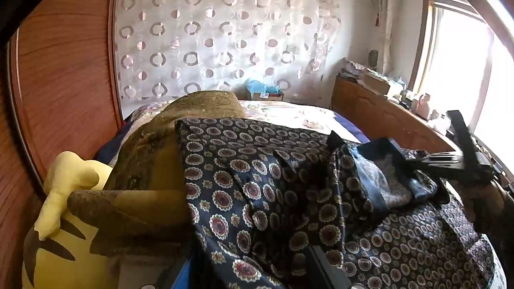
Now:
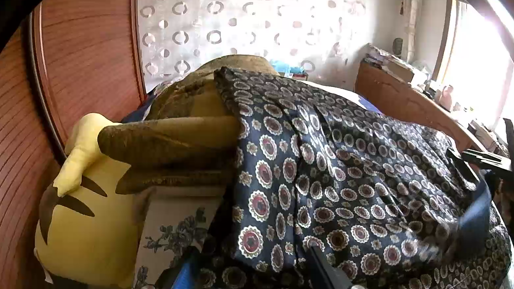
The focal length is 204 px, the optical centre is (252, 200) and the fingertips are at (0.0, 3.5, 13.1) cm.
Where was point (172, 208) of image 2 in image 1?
[142, 270]
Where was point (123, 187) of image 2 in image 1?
[95, 249]
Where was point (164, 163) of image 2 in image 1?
[127, 235]
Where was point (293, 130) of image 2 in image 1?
[244, 200]
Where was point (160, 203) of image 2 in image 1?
[129, 269]
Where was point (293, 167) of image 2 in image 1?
[247, 238]
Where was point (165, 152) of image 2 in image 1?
[126, 227]
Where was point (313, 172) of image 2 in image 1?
[268, 235]
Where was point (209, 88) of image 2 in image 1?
[171, 140]
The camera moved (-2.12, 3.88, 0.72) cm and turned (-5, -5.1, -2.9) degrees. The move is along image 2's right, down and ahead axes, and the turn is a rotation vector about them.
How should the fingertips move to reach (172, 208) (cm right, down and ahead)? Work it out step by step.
Match in image 1: (142, 270)
Lens distortion: too large to triangulate
Depth ≈ 15.2 cm
Right of the camera ≈ -6.3 cm
Down from the camera ≈ 0.6 cm
From the fingertips = (right, down, depth) - fingertips = (-6.3, 0.6, 15.2) - (0.0, 3.5, 13.1) = (-6.3, -2.9, 2.1) cm
Is that point where the fingertips would close? no
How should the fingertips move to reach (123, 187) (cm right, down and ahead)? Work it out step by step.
Match in image 1: (95, 249)
Lens distortion: too large to triangulate
Depth ≈ 16.0 cm
Right of the camera ≈ -11.9 cm
Down from the camera ≈ -1.3 cm
From the fingertips = (right, down, depth) - fingertips = (-11.9, -1.3, 16.0) - (0.0, 3.5, 13.1) = (-11.9, -4.8, 2.9) cm
Is that point where the fingertips would close? no
